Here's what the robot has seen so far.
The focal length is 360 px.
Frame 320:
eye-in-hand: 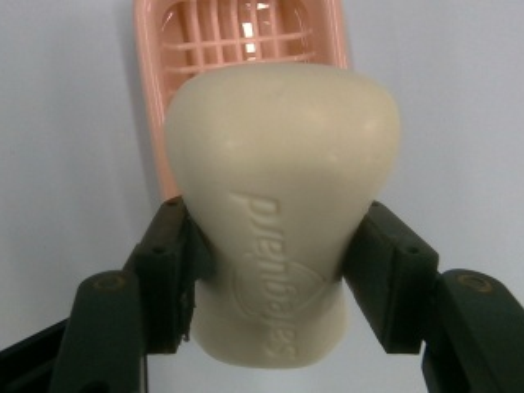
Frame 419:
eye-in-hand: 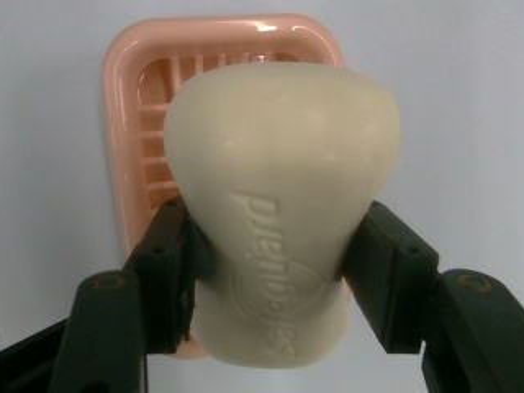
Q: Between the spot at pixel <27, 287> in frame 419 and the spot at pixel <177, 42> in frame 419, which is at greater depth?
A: The spot at pixel <27, 287> in frame 419
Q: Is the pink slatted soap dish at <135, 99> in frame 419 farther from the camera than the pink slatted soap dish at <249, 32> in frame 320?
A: No
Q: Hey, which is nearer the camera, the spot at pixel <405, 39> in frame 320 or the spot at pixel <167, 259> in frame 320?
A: The spot at pixel <167, 259> in frame 320
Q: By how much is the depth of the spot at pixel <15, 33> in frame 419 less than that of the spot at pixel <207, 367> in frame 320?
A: 2.7 inches
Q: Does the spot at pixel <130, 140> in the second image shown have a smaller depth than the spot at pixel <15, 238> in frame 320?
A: Yes
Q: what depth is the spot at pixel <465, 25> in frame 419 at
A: 6.8 inches
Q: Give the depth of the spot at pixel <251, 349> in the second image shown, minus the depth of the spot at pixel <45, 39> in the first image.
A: -2.2 inches
